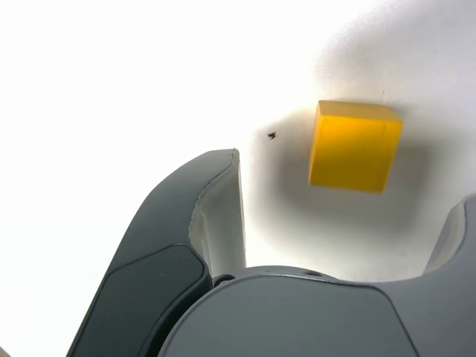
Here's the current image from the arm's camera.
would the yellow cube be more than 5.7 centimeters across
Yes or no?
no
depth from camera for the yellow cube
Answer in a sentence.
Seen from the camera, the yellow cube lies at a depth of 14.7 centimeters.
